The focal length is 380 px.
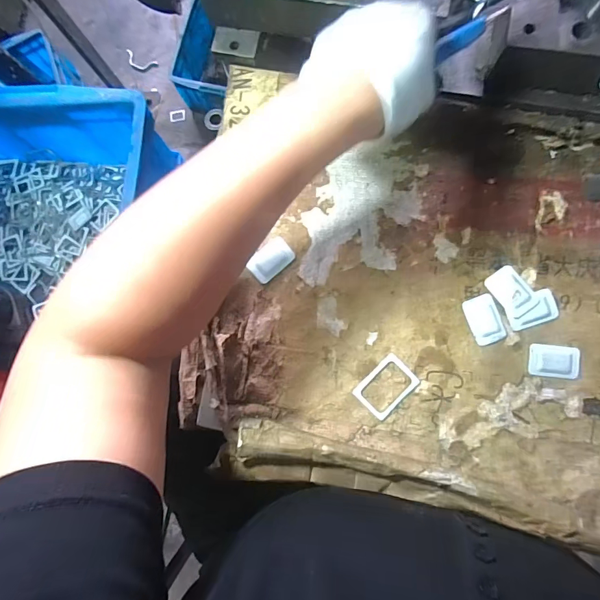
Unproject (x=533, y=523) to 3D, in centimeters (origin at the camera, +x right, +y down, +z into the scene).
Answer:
(17.6, 16.8, 29.3)

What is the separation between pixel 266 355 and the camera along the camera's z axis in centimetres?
34.0

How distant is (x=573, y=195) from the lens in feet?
1.085

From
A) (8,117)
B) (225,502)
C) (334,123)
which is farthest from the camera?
(8,117)

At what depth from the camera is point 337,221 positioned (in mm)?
348

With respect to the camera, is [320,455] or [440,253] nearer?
[320,455]

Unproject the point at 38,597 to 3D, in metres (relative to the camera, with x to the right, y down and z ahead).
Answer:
(-0.093, 0.106, 0.137)

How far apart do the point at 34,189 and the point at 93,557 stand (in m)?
0.651

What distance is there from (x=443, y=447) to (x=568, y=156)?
0.275m

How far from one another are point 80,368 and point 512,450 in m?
0.329

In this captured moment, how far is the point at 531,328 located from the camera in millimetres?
329

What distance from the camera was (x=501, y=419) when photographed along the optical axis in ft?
1.069

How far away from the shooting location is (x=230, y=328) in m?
0.338

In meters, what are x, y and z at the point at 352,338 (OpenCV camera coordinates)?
(0.046, 0.034, 0.336)

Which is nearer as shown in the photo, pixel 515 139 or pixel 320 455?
pixel 320 455

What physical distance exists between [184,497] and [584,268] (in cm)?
46.5

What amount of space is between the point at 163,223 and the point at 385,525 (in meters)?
0.226

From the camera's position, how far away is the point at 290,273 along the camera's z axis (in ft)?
1.133

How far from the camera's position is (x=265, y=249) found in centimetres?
34.6

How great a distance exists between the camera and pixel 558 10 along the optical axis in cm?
28.2

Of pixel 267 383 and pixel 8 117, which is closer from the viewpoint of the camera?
pixel 267 383

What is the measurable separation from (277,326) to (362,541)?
175 mm

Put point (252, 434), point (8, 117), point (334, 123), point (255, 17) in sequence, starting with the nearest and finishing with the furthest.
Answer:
point (334, 123), point (252, 434), point (255, 17), point (8, 117)
